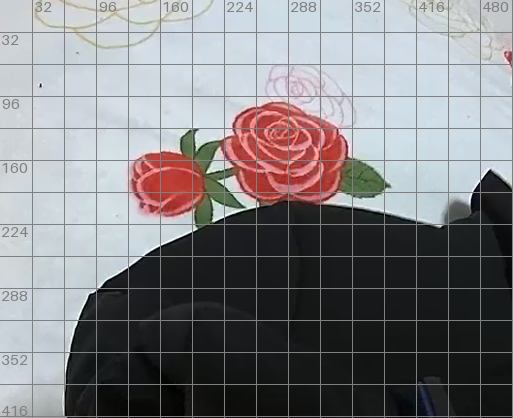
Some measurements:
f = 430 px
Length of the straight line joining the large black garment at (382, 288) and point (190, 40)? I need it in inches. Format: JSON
{"result_in": 10.1}
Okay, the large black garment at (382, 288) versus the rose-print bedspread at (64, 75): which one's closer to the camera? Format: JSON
{"result": "large black garment"}
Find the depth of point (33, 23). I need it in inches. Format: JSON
{"result_in": 12.3}
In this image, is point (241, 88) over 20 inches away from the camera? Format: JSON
{"result": false}
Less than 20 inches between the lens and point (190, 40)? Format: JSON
{"result": true}
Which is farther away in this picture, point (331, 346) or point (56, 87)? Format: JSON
{"result": "point (56, 87)"}
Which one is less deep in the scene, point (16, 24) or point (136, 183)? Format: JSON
{"result": "point (136, 183)"}
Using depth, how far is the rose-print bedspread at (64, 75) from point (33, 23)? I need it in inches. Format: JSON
{"result_in": 3.1}
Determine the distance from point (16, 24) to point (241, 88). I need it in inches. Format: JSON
{"result_in": 8.3}
